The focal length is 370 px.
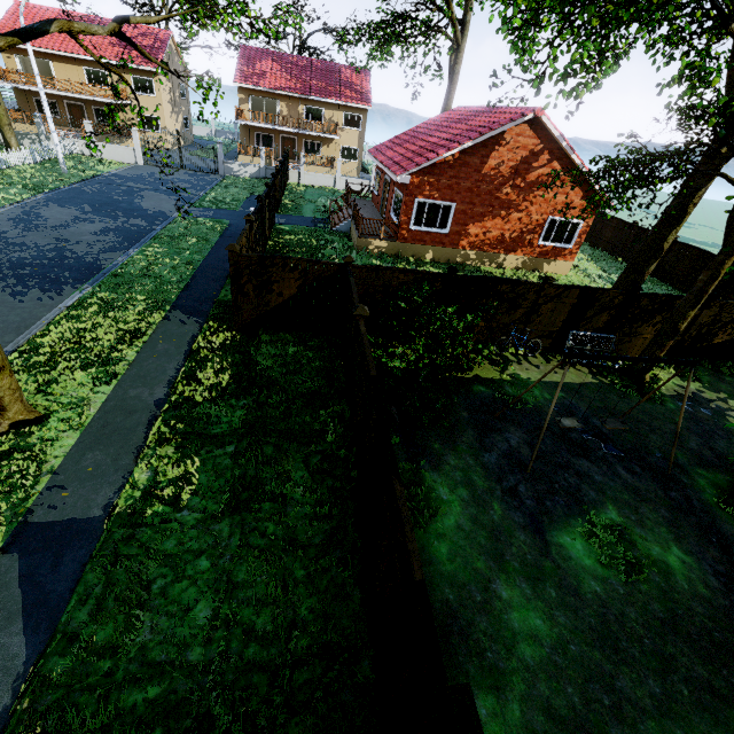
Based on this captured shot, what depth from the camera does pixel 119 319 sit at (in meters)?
10.6

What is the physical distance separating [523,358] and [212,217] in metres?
18.0

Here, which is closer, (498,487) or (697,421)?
(498,487)

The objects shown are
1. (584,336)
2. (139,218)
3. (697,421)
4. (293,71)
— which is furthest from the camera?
(293,71)

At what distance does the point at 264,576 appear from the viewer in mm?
5359

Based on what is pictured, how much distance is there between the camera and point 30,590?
16.2 ft

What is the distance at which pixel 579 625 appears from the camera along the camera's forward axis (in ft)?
17.7

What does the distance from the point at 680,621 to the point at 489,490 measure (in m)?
3.29

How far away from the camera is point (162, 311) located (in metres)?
11.4

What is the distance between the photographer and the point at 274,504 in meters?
6.39

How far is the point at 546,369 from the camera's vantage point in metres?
11.5

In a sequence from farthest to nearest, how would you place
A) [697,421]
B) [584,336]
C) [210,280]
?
[210,280]
[584,336]
[697,421]

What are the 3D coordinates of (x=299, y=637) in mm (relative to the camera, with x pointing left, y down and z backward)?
(886, 3568, -4848)

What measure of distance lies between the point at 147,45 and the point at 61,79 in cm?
859

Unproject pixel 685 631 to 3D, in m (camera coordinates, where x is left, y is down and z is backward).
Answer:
(-4.86, 4.04, -5.61)

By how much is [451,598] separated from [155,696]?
3.89m

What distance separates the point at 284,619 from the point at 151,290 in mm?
11288

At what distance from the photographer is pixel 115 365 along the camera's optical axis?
353 inches

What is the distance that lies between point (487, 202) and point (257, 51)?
36191 millimetres

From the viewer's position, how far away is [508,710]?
445 centimetres

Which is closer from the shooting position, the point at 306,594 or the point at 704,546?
the point at 306,594

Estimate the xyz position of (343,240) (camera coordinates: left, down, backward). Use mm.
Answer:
(1285, -6928, -20062)

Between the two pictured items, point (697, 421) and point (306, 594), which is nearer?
point (306, 594)
